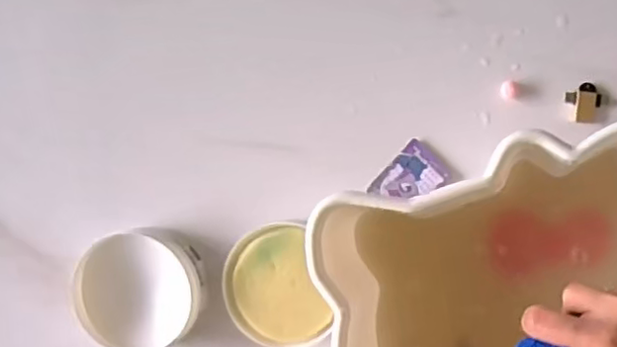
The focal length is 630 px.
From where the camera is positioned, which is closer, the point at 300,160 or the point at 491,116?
the point at 491,116

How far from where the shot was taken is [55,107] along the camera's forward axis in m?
0.606

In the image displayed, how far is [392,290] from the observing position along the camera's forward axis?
1.589ft

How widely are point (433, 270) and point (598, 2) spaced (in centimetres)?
24.8

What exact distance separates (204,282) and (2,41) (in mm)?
267

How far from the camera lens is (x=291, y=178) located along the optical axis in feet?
1.832

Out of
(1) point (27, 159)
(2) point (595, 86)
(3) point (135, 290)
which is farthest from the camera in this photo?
(1) point (27, 159)

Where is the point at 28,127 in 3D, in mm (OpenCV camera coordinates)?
(-235, -36, 610)

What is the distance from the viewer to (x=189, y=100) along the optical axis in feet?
1.924

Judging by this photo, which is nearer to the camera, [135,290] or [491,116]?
[491,116]

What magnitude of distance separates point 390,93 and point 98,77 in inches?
10.02

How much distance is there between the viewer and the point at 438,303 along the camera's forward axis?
0.478m

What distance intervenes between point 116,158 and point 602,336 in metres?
0.449

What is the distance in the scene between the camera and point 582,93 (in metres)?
0.471

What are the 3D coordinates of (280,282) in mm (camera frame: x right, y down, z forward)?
(-20, 90, 520)

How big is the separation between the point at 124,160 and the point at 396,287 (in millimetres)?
272

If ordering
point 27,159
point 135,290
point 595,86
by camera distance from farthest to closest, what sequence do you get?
point 27,159 → point 135,290 → point 595,86

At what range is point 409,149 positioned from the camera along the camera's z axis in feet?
1.677

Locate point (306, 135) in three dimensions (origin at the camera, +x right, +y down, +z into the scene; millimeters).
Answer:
(2, -30, 554)

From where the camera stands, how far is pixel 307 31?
54.7 cm

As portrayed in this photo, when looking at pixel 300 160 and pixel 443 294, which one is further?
pixel 300 160

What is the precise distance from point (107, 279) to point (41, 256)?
9.5cm

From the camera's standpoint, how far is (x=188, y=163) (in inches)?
23.19
